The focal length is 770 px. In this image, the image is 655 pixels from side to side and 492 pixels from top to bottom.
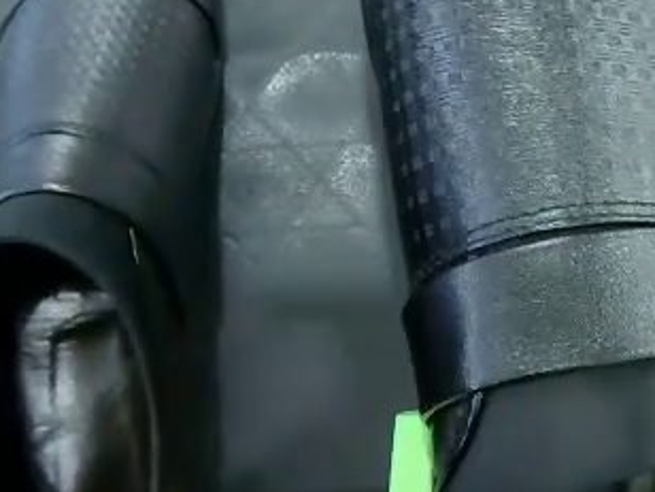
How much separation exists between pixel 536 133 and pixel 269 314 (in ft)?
0.61

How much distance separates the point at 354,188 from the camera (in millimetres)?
284

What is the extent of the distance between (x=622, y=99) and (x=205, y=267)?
17.2 centimetres

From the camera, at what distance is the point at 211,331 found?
27.4cm

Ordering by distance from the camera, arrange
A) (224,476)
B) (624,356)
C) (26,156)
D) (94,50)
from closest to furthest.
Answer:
(624,356), (26,156), (94,50), (224,476)

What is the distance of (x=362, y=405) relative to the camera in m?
0.28

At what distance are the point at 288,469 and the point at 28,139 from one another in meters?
0.15

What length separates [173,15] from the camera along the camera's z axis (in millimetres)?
242

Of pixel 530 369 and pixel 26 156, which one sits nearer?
pixel 530 369

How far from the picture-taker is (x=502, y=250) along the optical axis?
108 millimetres

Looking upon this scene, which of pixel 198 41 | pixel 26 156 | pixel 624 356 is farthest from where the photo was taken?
pixel 198 41

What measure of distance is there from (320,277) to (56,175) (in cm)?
11.7

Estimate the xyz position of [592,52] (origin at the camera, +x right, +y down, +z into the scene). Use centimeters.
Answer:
(3.9, -2.9, 11.0)

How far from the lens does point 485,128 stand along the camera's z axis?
113 millimetres

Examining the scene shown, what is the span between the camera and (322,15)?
0.28 m

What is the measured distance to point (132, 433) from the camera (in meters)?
0.23

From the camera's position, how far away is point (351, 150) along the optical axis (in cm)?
28.5

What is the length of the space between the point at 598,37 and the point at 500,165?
0.03m

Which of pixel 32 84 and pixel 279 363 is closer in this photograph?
pixel 32 84

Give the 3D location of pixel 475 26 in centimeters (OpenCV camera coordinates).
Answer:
(2.2, -3.4, 11.5)

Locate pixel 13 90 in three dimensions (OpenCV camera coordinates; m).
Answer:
(-0.097, -0.047, 0.222)

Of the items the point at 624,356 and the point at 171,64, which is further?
the point at 171,64

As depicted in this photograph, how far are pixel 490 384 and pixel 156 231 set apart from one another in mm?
126
